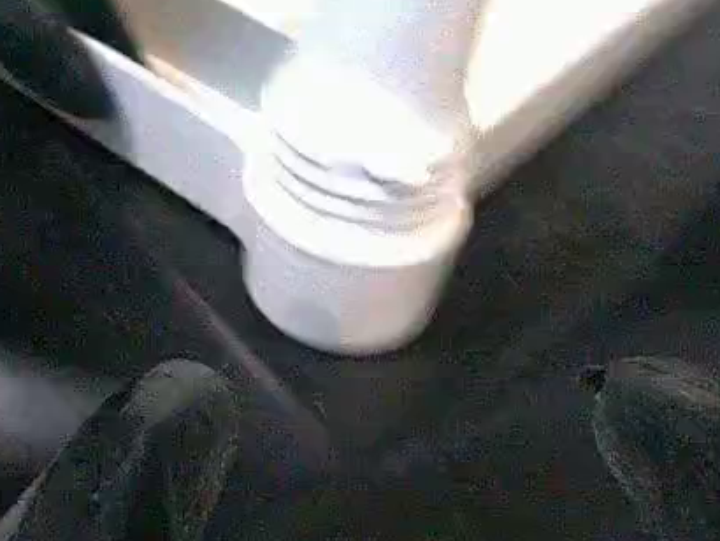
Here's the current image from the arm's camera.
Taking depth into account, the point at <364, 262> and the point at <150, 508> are 5 in apart.
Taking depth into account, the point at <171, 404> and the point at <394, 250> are 5 in apart.
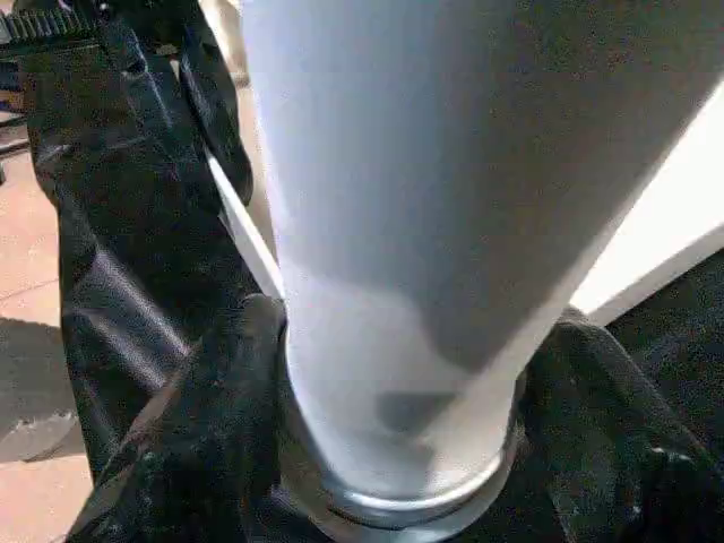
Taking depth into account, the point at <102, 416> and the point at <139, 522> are 5 in apart.
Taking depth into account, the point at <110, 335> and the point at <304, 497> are 5 in apart.
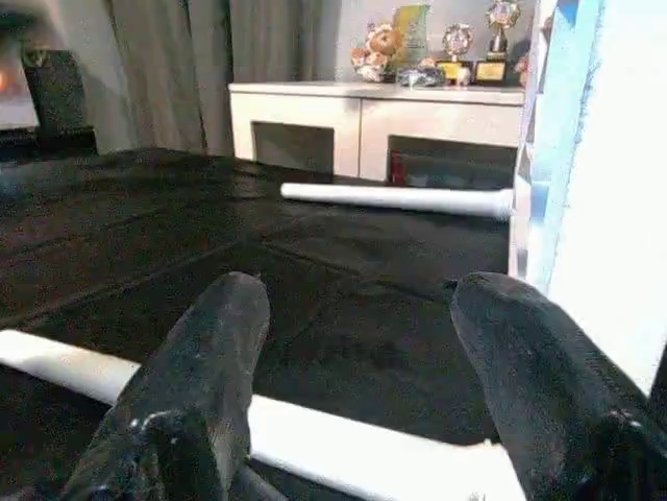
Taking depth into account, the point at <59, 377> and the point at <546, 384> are 12 in apart.
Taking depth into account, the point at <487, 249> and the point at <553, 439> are 18 in apart.
